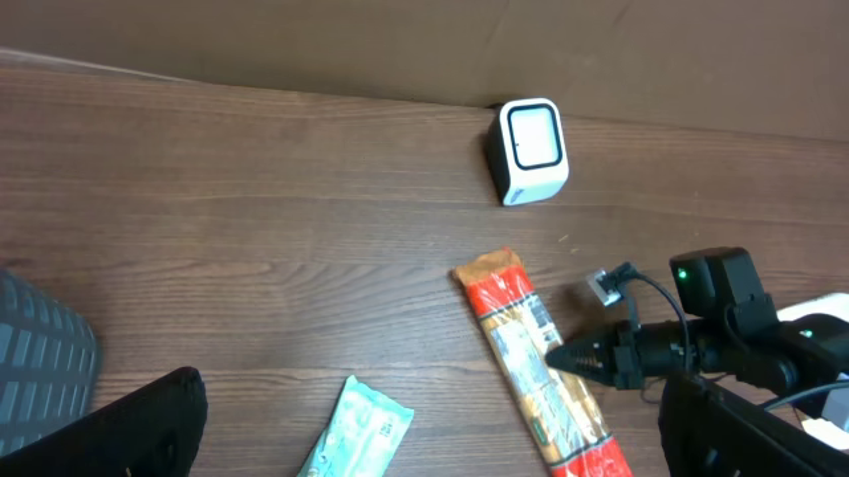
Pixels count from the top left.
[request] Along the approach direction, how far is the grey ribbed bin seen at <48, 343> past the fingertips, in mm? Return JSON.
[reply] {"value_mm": 199}
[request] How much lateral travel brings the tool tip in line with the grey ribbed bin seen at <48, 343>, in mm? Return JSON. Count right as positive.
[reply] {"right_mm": -304}
